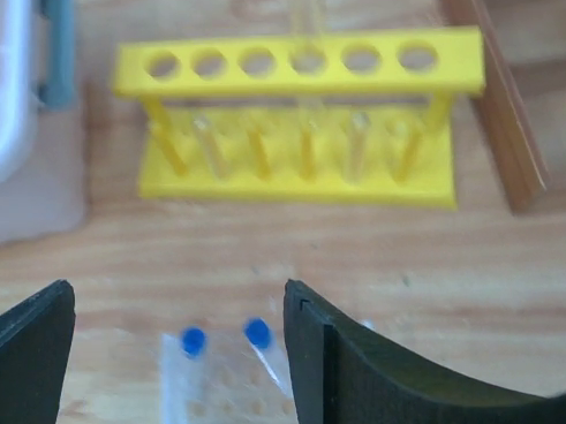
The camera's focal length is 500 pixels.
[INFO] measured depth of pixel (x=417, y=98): 40.4 centimeters
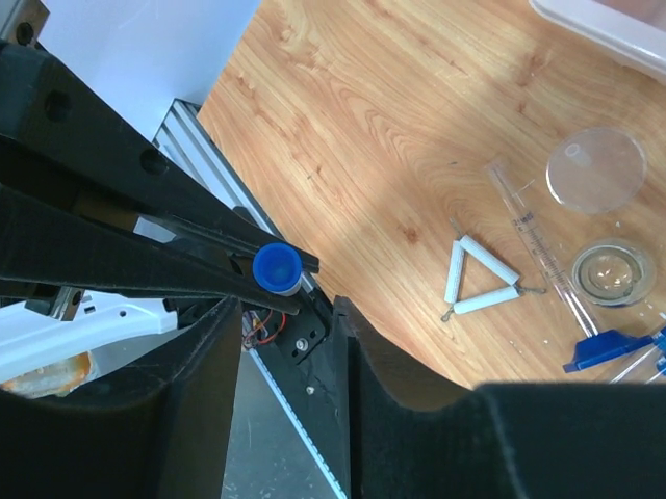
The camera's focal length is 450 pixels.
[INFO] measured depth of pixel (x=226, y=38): 61.2 centimeters
